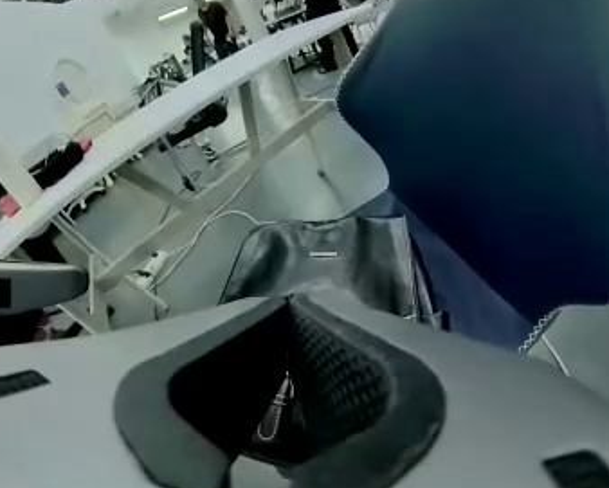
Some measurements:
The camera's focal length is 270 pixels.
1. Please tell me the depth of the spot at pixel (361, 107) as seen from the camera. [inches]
~15.4 in
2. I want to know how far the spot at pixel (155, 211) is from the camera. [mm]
~1857 mm
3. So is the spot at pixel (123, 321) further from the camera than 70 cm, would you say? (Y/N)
Y
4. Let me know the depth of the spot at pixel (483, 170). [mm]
~272 mm
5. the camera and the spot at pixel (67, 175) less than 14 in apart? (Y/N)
N
